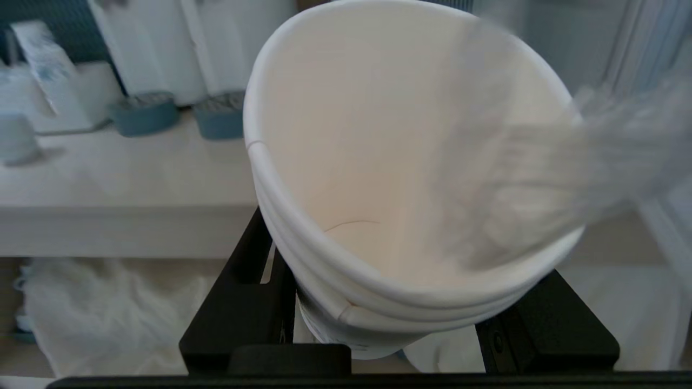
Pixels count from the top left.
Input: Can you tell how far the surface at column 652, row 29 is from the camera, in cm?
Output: 36.8 cm.
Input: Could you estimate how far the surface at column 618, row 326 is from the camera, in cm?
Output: 60.5 cm.
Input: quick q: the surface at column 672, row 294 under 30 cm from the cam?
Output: No.
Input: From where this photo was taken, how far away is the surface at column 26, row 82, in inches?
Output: 26.3 in.
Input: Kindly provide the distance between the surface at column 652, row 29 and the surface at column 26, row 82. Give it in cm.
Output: 98.8 cm.
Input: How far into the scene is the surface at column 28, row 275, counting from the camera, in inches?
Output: 33.6 in.
